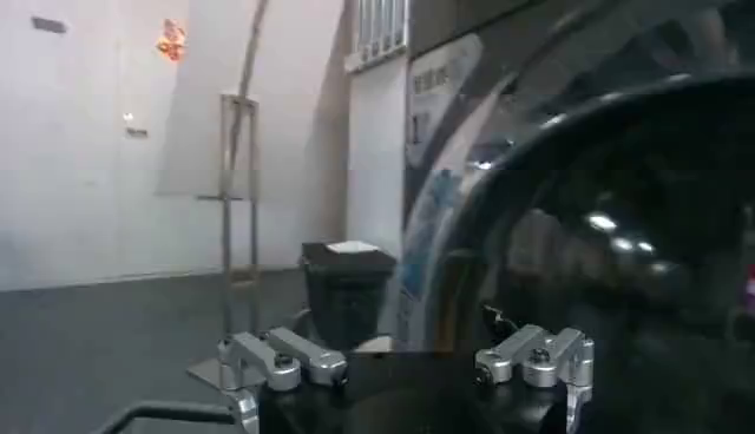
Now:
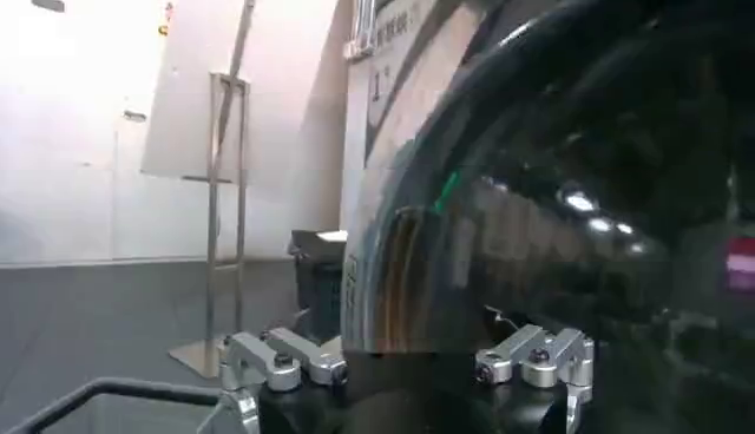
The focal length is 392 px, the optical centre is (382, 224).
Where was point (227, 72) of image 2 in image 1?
[236, 93]
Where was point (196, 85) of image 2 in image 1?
[206, 106]
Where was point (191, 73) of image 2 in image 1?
[201, 95]
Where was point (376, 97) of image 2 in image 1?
[415, 140]
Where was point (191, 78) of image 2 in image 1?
[200, 99]
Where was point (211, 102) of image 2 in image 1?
[222, 122]
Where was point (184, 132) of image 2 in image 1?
[196, 153]
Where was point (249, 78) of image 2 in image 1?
[257, 96]
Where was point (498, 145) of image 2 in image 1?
[543, 188]
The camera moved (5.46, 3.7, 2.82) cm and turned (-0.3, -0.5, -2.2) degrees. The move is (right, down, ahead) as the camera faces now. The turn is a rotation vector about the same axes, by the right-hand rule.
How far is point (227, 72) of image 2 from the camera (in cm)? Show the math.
In image 1: (236, 93)
Lens distortion: small
Corrected for the turn = (236, 93) rotated by (0.3, 0.5, 2.2) degrees = (245, 86)
Disparity in x = 245 - 227 = 18 px
Pixels from centre = 245 - 382 = -137 px
Depth = (focal length * move right - pixels from centre * move ahead) / disparity = (392 * 5.46 - (-137) * 2.82) / 18 = (2140.32 - (-386.34)) / 18 = 2526.66 / 18 = 140.4 cm
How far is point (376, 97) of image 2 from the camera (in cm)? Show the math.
In image 1: (415, 140)
Lens distortion: small
Corrected for the turn = (415, 140) rotated by (0.3, 0.5, 2.2) degrees = (422, 139)
Disparity in x = 422 - 376 = 46 px
Pixels from centre = 422 - 382 = 40 px
Depth = (focal length * move right - pixels from centre * move ahead) / disparity = (392 * 5.46 - 40 * 2.82) / 46 = (2140.32 - 112.8) / 46 = 2027.52 / 46 = 44.1 cm
